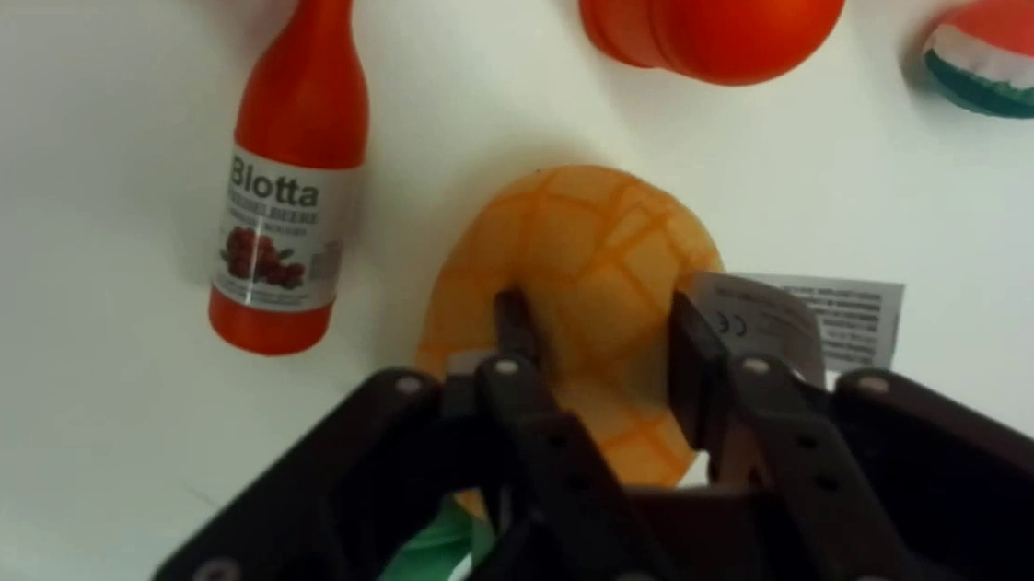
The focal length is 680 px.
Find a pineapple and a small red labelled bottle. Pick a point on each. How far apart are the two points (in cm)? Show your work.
Pineapple: at (588, 259), depth ≈ 15.5 cm
Small red labelled bottle: at (297, 167), depth ≈ 15.6 cm
Difference in the image plane ≈ 7.0 cm
Depth difference = 15.6 − 15.5 = 0.1 cm
Total distance = √(difference in the image plane² + depth difference²) = √(7.0² + 0.1²) = 7.0 cm
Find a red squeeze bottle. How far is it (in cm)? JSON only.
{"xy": [737, 1], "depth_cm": 14.0}
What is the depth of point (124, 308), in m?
0.19
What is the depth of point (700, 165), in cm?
22.0
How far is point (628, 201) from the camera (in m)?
0.17
